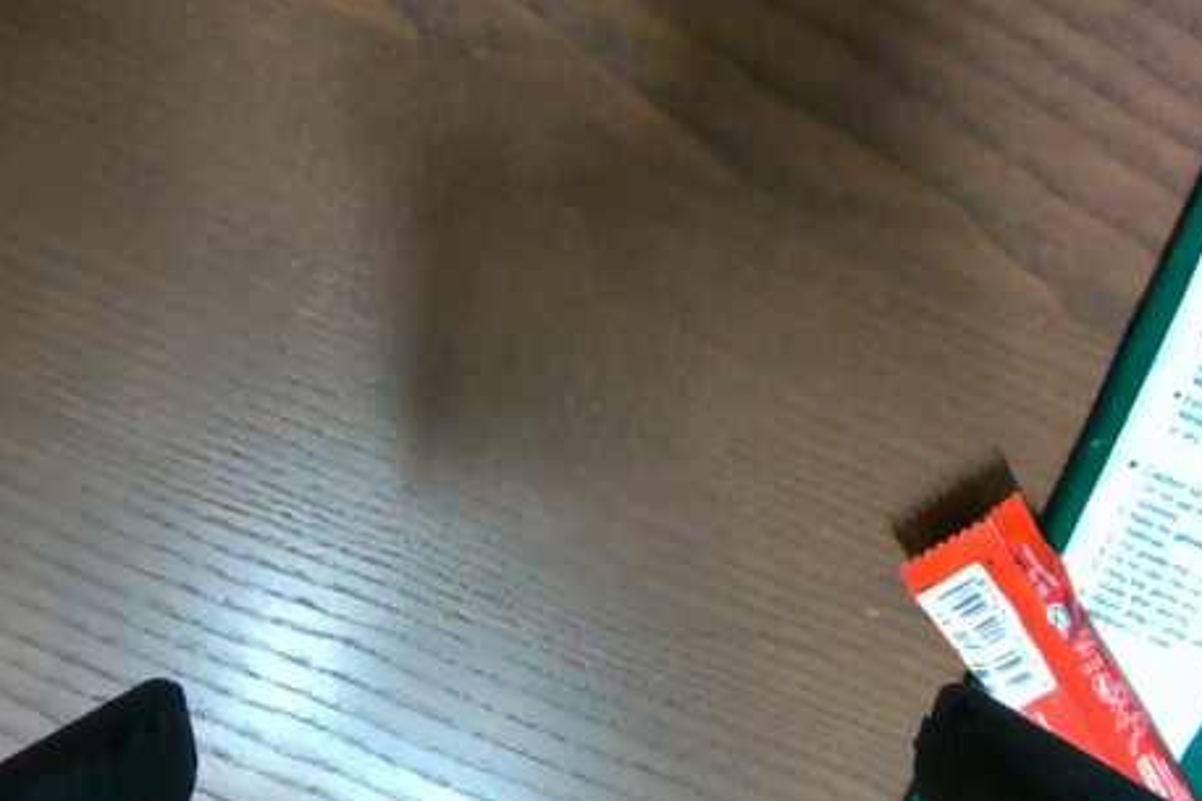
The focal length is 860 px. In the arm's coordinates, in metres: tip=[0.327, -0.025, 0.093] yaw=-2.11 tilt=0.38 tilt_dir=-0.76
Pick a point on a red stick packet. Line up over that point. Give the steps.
Red stick packet: at (1030, 644)
Going straight down, the gripper lands at: (507, 539)
Error right in the image ≈ 0.115 m
Error up in the image ≈ -0.020 m
Image right, in the arm's axes = (cos(yaw), sin(yaw)) = (cos(-2.11), sin(-2.11)) = (-0.513, -0.858)
Image up, in the arm's axes = (-sin(yaw), cos(yaw)) = (0.858, -0.513)
Move = error right × image right + error up × image up = 0.115 × (-0.513, -0.858) + (-0.020) × (0.858, -0.513) = (-0.076, -0.088) m
New position = tip + move = (0.327, -0.025) + (-0.076, -0.088) = (0.251, -0.113) m
Length of the move = √((-0.076)² + (-0.088)²) = 0.116 m
Already lined up (within 0.02 m)? 0.116 ≥ 0.02, so no
